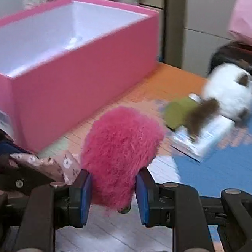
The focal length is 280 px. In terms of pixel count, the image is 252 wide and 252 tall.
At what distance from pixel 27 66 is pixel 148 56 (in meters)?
0.228

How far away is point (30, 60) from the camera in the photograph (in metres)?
0.510

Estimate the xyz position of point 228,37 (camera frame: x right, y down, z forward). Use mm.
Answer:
(420, -355, 1064)

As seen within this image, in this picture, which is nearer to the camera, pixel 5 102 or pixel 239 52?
pixel 5 102

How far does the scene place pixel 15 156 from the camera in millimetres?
177

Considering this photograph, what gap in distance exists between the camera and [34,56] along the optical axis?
513 millimetres

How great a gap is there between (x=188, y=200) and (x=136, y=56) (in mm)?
360

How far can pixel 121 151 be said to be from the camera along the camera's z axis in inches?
5.53

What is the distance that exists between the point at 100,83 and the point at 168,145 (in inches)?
4.80

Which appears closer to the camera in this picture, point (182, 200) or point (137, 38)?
point (182, 200)

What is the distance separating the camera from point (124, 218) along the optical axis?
269 mm

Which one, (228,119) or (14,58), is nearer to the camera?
(228,119)

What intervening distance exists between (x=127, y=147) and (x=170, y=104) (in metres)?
0.243

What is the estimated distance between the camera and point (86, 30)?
55.5cm

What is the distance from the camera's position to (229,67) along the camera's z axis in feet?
1.194

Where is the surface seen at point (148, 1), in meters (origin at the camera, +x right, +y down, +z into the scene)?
(0.119, -0.614, 1.315)

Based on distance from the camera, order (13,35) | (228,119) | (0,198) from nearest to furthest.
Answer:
(0,198), (228,119), (13,35)

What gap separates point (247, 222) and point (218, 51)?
96.1cm

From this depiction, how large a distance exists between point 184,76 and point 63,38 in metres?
0.257

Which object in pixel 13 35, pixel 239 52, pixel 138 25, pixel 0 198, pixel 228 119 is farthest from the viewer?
pixel 239 52

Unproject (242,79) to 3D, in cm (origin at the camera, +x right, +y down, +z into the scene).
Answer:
(15.2, -5.9, 34.7)

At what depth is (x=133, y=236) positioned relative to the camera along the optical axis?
0.254 m

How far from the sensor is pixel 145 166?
143 mm
